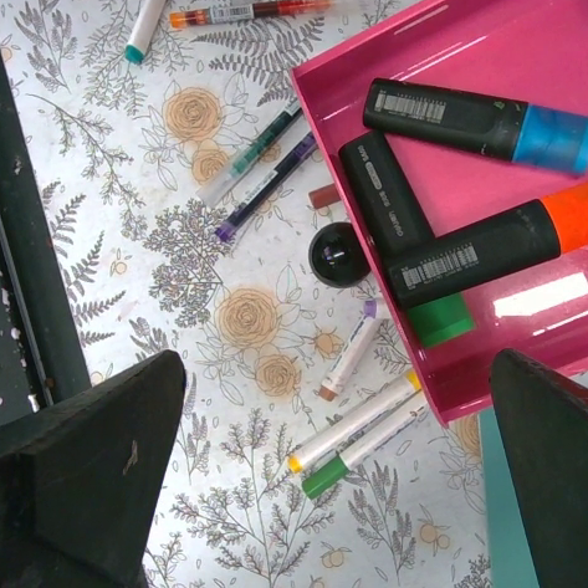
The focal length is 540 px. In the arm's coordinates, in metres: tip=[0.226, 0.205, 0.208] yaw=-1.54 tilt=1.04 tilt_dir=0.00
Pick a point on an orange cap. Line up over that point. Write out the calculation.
Orange cap: at (584, 208)
Going straight down, the gripper lands at: (327, 374)
Error right in the picture ≈ 0.108 m
Error up in the picture ≈ 0.067 m
Picture right, in the arm's axes = (cos(yaw), sin(yaw)) = (cos(-1.54), sin(-1.54)) = (0.031, -1.000)
Picture up, in the arm's axes = (-sin(yaw), cos(yaw)) = (1.000, 0.031)
Move = error right · picture right + error up · picture up = 0.108 · (0.031, -1.000) + 0.067 · (1.000, 0.031) = (0.070, -0.106) m
Target = tip + move = (0.226, 0.205) + (0.070, -0.106) = (0.296, 0.099) m
Length of the move = √(0.070² + (-0.106)²) = 0.127 m
Lined up before the move (within 0.02 m)? 0.127 ≥ 0.02, so no
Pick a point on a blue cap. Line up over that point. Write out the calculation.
Blue cap: at (560, 133)
Going straight down, the gripper lands at: (327, 374)
Error right in the picture ≈ 0.099 m
Error up in the picture ≈ 0.100 m
Picture right, in the arm's axes = (cos(yaw), sin(yaw)) = (cos(-1.54), sin(-1.54)) = (0.031, -1.000)
Picture up, in the arm's axes = (-sin(yaw), cos(yaw)) = (1.000, 0.031)
Move = error right · picture right + error up · picture up = 0.099 · (0.031, -1.000) + 0.100 · (1.000, 0.031) = (0.103, -0.096) m
Target = tip + move = (0.226, 0.205) + (0.103, -0.096) = (0.329, 0.109) m
Length of the move = √(0.103² + (-0.096)²) = 0.141 m
Lined up before the move (within 0.02 m)? 0.141 ≥ 0.02, so no
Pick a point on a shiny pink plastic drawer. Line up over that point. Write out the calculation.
Shiny pink plastic drawer: at (577, 52)
Going straight down, the gripper lands at: (327, 374)
Error right in the picture ≈ 0.113 m
Error up in the picture ≈ 0.143 m
Picture right, in the arm's axes = (cos(yaw), sin(yaw)) = (cos(-1.54), sin(-1.54)) = (0.031, -1.000)
Picture up, in the arm's axes = (-sin(yaw), cos(yaw)) = (1.000, 0.031)
Move = error right · picture right + error up · picture up = 0.113 · (0.031, -1.000) + 0.143 · (1.000, 0.031) = (0.147, -0.109) m
Target = tip + move = (0.226, 0.205) + (0.147, -0.109) = (0.373, 0.096) m
Length of the move = √(0.147² + (-0.109)²) = 0.183 m
Lined up before the move (within 0.02 m)? 0.183 ≥ 0.02, so no
